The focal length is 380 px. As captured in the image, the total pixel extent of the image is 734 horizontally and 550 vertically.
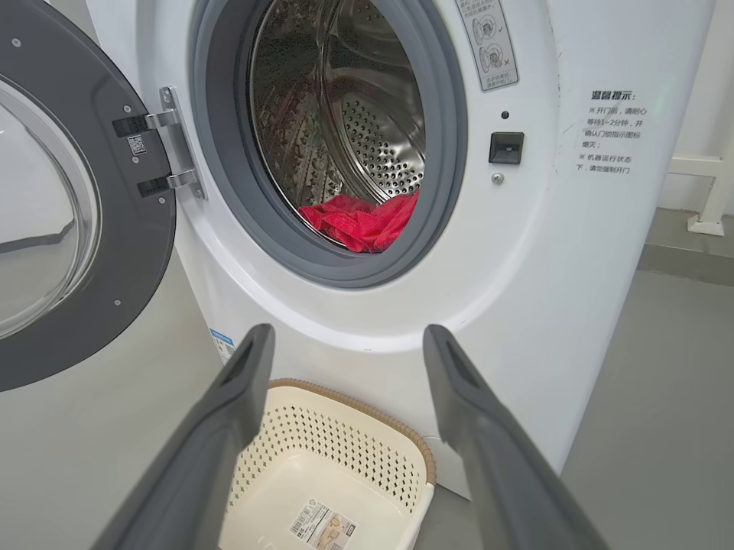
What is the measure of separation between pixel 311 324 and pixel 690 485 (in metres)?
0.57

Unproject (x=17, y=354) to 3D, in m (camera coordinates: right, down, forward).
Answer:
(-0.439, 0.098, 0.421)

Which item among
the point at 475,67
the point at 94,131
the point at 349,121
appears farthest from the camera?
the point at 349,121

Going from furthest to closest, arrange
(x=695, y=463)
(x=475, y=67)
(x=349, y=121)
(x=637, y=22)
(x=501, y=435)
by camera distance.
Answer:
(x=349, y=121), (x=695, y=463), (x=475, y=67), (x=637, y=22), (x=501, y=435)

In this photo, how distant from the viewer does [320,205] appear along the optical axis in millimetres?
555

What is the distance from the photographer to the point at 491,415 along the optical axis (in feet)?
0.24

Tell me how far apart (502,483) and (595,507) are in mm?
585

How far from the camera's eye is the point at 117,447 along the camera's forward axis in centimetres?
62.3

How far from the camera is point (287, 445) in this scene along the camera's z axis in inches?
22.94

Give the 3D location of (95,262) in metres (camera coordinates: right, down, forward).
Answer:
(-0.343, -0.017, 0.448)

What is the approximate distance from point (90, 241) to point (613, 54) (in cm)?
53.2

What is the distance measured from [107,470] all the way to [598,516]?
757 mm

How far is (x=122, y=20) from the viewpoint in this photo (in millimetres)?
424

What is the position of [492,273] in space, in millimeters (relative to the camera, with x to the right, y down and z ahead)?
(105, 0, 327)

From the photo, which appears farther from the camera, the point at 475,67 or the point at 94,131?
the point at 94,131

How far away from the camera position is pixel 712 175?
0.95 metres

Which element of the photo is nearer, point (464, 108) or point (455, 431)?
point (455, 431)

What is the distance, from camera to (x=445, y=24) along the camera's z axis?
10.72 inches

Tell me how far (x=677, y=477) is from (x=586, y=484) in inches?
5.08

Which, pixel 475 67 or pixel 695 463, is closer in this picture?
pixel 475 67

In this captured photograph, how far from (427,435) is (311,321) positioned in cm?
21.1

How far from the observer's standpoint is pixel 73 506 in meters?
0.52

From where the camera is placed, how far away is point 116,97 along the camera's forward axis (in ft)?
1.37
